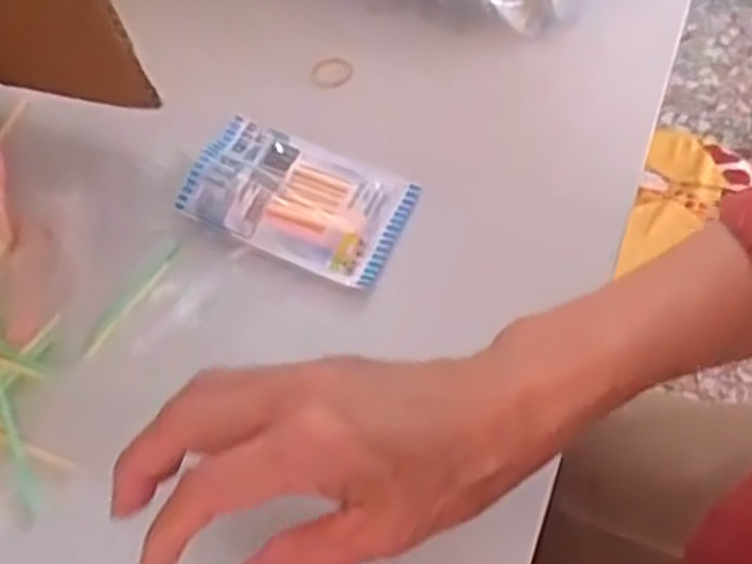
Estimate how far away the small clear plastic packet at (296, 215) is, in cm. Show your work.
Opposite edges: (194, 162), (397, 243)
Physical size ~ 10.6 cm
Size in pixels = sqrt((397 - 194)**2 + (243 - 162)**2) = 219 px
Focal length ~ 960 px
Distance = focal length * physical size / size in pixels = 960 * 10.6 / 219 = 46.5 cm
